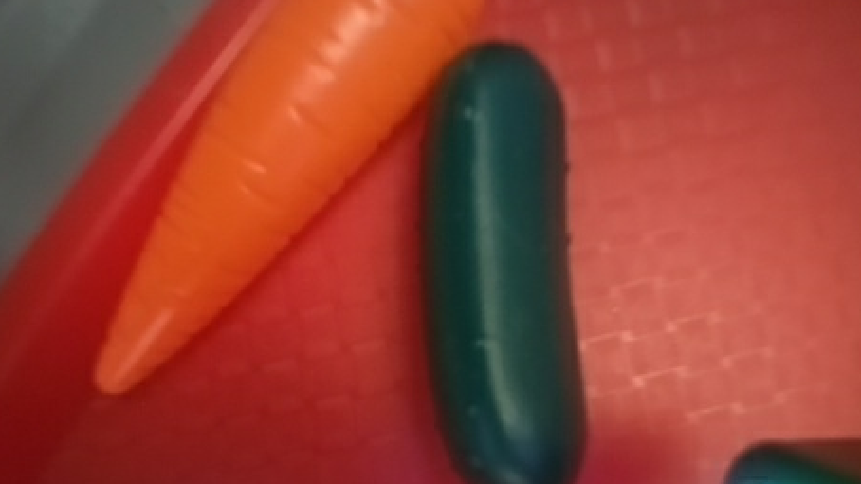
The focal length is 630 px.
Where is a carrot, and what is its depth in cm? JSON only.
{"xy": [293, 133], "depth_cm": 9.6}
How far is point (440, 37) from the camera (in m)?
0.101
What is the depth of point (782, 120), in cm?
11.8
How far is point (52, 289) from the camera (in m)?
0.104
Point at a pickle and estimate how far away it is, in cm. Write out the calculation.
Pixel: (501, 278)
Edges: (425, 280), (567, 271)
Span in pixels = √((567 - 425)² + (280 - 271)²) = 142 px
Real span ≈ 2.2 cm
Distance = focal length · real span / span in pixels = 630 · 2.2 / 142 = 9.8 cm
